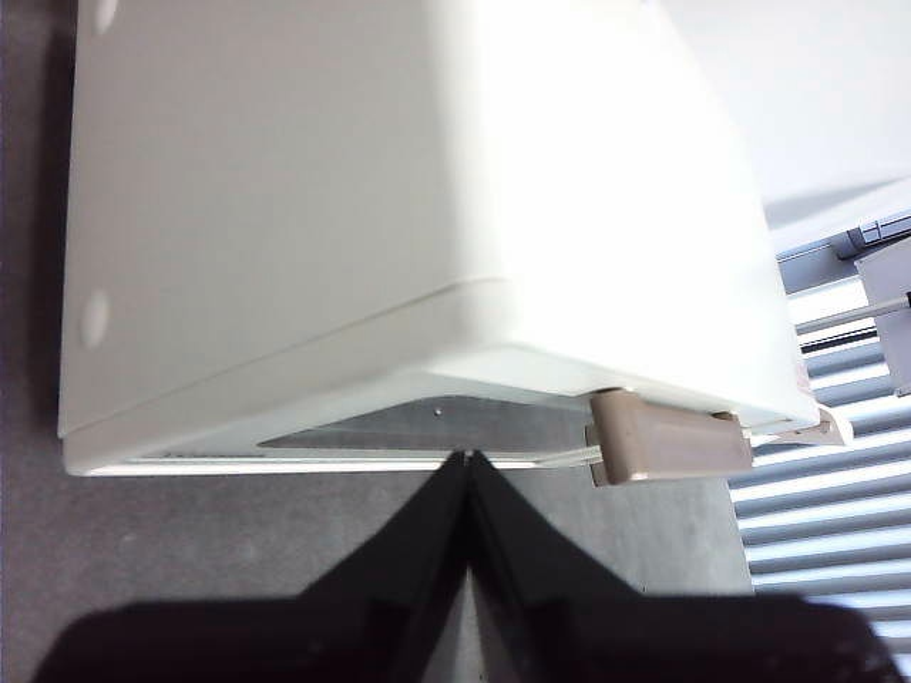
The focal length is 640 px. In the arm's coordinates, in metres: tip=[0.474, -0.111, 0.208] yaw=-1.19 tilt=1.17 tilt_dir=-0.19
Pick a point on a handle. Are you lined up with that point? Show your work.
Handle: pixel (668, 440)
Going straight down, the gripper lands at: (44, 601)
Gap right in the image ≈ 0.100 m
Gap up in the image ≈ 0.042 m
Image right, in the arm's axes = (cos(yaw), sin(yaw)) = (cos(-1.19), sin(-1.19)) = (0.372, -0.928)
Image up, in the arm's axes = (-sin(yaw), cos(yaw)) = (0.928, 0.372)
Move = gap right × image right + gap up × image up = 0.100 × (0.372, -0.928) + 0.042 × (0.928, 0.372) = (0.076, -0.077) m
New position = tip + move = (0.474, -0.111) + (0.076, -0.077) = (0.550, -0.188) m
Length of the move = √(0.076² + (-0.077)²) = 0.108 m
Lined up (within 0.02 m)? 0.108 ≥ 0.02, so no
